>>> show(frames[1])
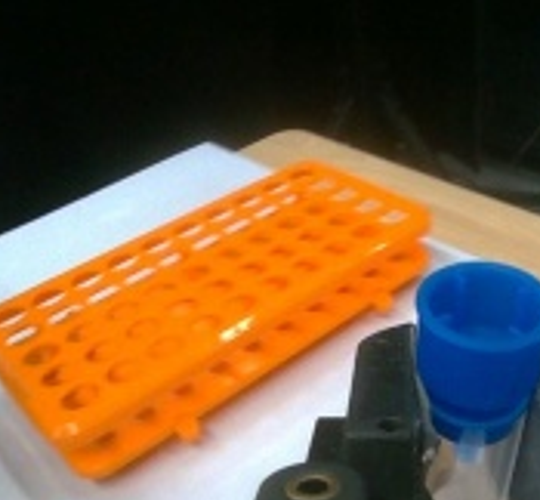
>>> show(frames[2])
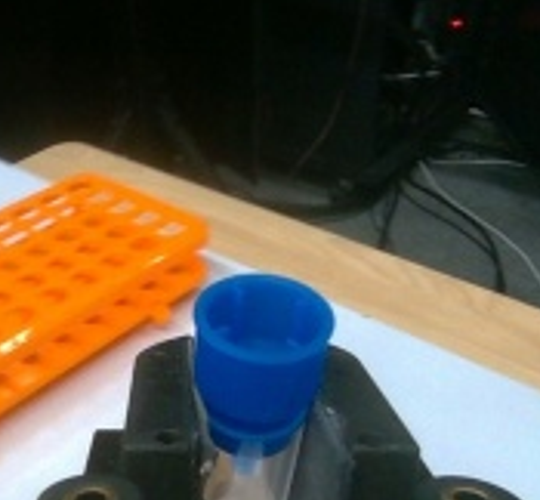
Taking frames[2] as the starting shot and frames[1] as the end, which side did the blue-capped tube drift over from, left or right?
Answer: left
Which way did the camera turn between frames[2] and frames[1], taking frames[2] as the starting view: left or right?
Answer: left
